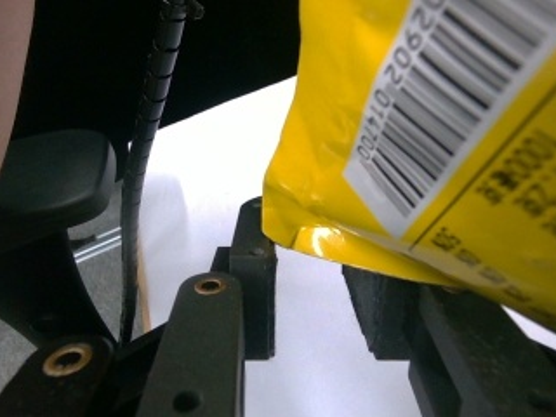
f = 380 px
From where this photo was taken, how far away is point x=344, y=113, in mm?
62
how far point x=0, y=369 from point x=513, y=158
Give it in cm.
130.3
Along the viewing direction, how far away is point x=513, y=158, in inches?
1.8
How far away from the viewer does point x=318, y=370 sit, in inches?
7.6
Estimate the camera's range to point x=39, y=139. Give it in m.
0.268
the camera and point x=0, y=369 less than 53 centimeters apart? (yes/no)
no
